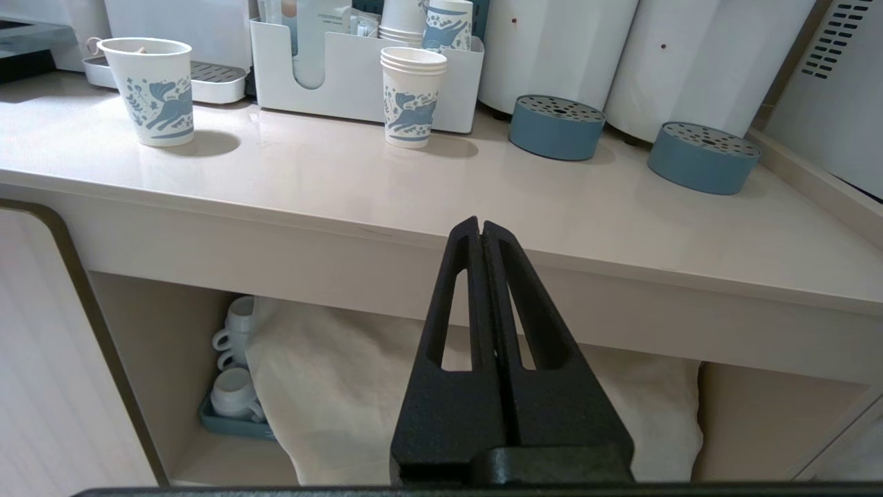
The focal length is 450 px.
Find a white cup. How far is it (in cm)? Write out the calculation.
Pixel: (445, 35)
Edges: (426, 25), (471, 27)
Span in pixels = √((471 - 426)² + (27 - 25)²) = 45 px
Physical span ≈ 5.4 cm
Distance = focal length · physical span / span in pixels = 450 · 5.4 / 45 = 54.0 cm
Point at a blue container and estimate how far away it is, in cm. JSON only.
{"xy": [703, 157], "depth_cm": 52.6}
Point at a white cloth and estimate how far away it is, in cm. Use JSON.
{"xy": [329, 354], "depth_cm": 67.1}
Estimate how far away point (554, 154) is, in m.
0.565
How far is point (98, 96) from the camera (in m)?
0.541
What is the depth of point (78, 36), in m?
0.572
